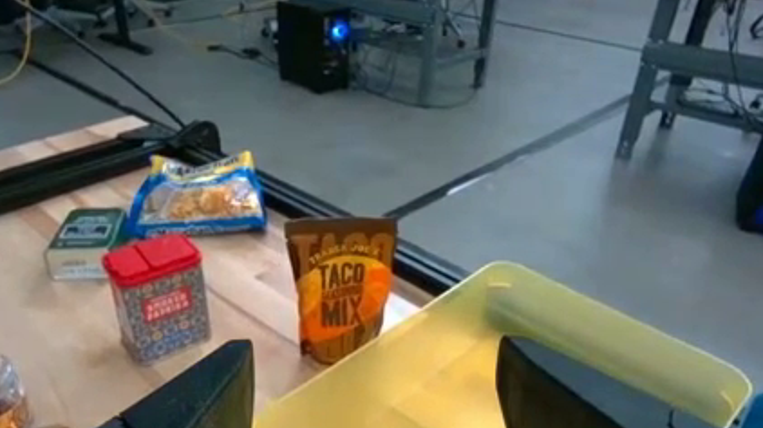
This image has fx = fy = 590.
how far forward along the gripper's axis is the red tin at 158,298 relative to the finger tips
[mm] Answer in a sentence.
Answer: Ignoring sideways offset, the red tin at 158,298 is ahead of the fingertips along the gripper's axis by 299 millimetres.
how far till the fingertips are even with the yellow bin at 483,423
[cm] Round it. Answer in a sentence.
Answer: The along-axis distance from the fingertips to the yellow bin at 483,423 works out to 25 centimetres.
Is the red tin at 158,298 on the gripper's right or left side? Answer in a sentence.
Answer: From the hand's current position, the red tin at 158,298 is to the left.
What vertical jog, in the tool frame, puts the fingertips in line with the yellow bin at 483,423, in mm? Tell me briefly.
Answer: You'd move 189 millimetres down.
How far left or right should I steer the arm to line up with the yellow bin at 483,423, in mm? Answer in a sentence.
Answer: Relative to the jaws, the side-to-side position of the yellow bin at 483,423 is 94 millimetres to the right.
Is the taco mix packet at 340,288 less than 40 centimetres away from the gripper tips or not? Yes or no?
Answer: yes
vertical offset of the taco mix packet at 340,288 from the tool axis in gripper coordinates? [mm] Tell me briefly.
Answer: It's 106 millimetres down.
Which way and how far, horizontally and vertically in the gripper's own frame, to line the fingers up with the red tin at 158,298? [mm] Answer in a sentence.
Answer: Move the gripper 139 millimetres to the left and 115 millimetres down.
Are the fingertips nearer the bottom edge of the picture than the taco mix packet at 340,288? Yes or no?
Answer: Yes.
